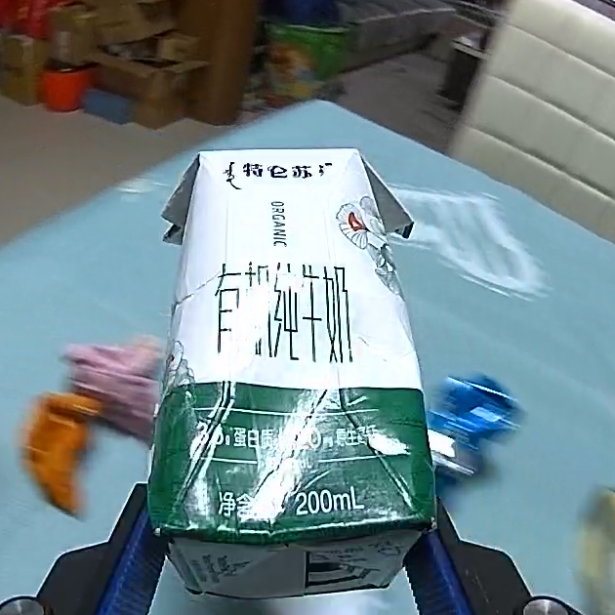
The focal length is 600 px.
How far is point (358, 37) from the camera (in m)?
2.924
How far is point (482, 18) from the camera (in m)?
4.089
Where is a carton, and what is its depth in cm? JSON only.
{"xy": [292, 478], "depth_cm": 9.6}
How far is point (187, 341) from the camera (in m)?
0.109
